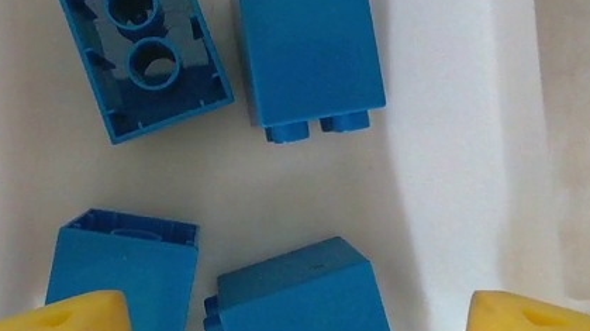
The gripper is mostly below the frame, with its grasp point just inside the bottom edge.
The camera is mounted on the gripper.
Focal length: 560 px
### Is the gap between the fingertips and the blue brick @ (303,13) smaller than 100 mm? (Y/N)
Y.

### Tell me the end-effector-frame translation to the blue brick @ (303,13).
Right 1 mm, up 35 mm, forward 62 mm.

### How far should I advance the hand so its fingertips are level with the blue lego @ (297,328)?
Roughly 27 mm.

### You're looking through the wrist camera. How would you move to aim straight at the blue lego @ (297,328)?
Left 0 mm, down 32 mm.

